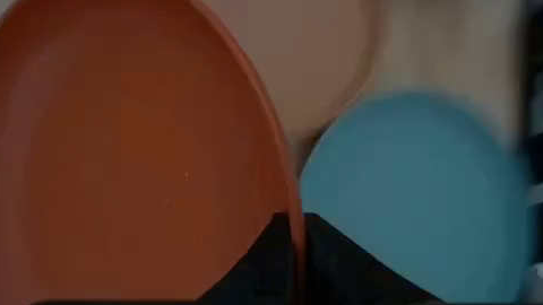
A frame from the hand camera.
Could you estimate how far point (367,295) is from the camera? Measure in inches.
Around 2.4 inches.

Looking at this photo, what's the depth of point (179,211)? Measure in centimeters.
Around 13.7 centimeters.

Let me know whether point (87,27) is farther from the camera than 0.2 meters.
Nope.

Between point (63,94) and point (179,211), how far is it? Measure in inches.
Around 3.1 inches.

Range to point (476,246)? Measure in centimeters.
Around 30.7 centimeters.

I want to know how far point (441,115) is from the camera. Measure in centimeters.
Around 31.2 centimeters.

